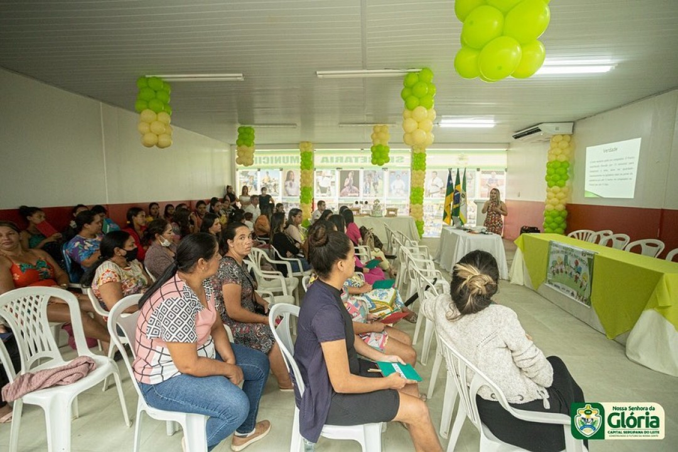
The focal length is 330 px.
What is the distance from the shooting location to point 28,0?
8.50 feet

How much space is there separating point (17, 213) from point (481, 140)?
10732 mm

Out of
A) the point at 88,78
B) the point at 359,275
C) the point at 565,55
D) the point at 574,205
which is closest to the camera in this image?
the point at 359,275

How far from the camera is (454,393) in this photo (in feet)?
6.13

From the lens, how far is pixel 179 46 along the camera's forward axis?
11.2 feet

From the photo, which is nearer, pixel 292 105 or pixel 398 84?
pixel 398 84

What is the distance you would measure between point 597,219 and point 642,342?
4723mm

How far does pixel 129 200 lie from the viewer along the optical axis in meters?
6.37

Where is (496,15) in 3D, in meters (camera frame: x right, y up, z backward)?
(0.99, 1.32, -2.08)

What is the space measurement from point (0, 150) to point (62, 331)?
2.33 metres

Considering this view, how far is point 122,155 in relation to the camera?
6141 mm

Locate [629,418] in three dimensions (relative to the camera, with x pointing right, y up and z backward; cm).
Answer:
(147, -98, -168)

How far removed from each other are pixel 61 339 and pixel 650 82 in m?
7.86

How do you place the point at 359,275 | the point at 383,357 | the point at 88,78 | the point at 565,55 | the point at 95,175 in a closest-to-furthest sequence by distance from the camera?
the point at 383,357 → the point at 359,275 → the point at 565,55 → the point at 88,78 → the point at 95,175

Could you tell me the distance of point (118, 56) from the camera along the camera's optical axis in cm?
371

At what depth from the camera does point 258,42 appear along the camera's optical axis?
3.37 meters

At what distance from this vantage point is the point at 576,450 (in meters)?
1.23

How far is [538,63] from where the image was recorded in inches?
89.7

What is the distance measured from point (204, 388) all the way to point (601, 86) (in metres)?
6.17

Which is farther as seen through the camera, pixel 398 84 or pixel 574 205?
pixel 574 205

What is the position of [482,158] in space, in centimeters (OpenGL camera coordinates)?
(472, 221, -1088)

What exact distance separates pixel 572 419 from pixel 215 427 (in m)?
1.46

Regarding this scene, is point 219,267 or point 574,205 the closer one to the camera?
point 219,267
